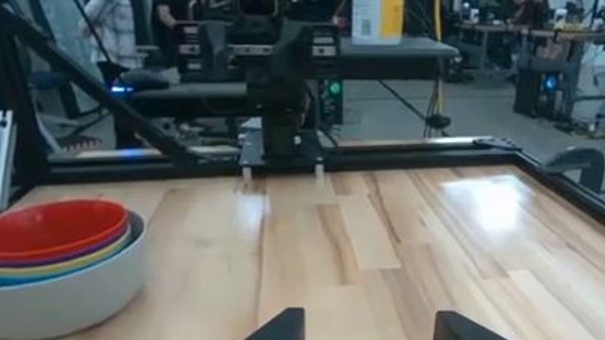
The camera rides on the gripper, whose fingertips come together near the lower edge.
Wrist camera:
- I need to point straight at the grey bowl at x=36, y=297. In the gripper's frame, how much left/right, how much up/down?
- left: 9.2 inches; down: 4.3 inches
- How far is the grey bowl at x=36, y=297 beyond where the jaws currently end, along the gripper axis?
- 9.1 inches
